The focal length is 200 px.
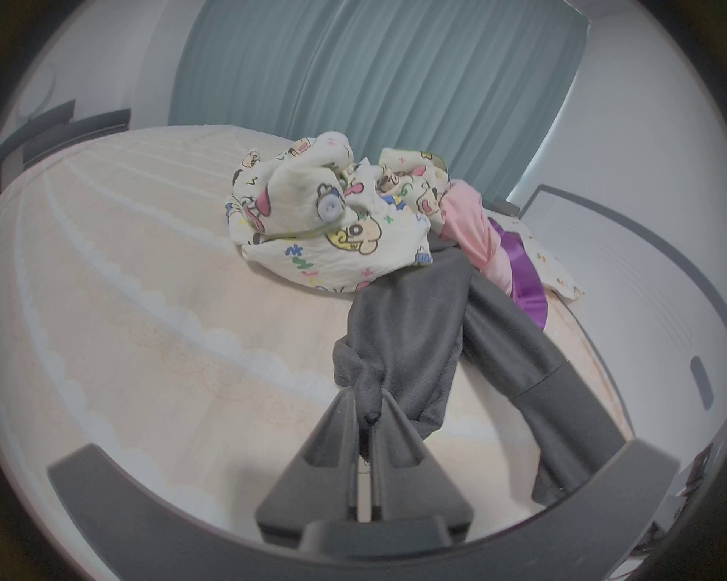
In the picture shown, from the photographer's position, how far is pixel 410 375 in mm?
99

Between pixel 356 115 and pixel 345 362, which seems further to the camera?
pixel 356 115

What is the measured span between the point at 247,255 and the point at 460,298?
6.26 inches

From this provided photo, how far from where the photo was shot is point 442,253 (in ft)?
0.571

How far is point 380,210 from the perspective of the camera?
0.140m

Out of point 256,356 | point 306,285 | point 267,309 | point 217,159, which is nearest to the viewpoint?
point 256,356

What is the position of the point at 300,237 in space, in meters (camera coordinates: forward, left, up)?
(0.118, 0.039, 0.033)

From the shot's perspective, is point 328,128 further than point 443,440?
Yes

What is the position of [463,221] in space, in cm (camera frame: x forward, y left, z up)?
(19.8, -11.2, 7.7)

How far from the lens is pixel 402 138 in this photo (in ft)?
3.702

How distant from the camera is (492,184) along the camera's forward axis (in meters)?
1.200

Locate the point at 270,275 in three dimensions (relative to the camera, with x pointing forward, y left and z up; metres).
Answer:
(0.142, 0.070, 0.012)

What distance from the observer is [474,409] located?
0.121m

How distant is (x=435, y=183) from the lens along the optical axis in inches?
8.01

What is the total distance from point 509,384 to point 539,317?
0.486ft

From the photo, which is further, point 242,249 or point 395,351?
point 242,249

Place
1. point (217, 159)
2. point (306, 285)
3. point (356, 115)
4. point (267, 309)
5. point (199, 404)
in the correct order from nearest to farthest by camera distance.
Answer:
point (199, 404) → point (267, 309) → point (306, 285) → point (217, 159) → point (356, 115)

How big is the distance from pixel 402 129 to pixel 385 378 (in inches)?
60.46

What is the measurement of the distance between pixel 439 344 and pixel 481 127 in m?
1.615

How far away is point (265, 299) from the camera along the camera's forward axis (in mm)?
125

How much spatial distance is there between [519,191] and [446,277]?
153.4 centimetres

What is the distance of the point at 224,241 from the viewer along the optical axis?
147 mm

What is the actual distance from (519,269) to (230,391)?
30.9cm
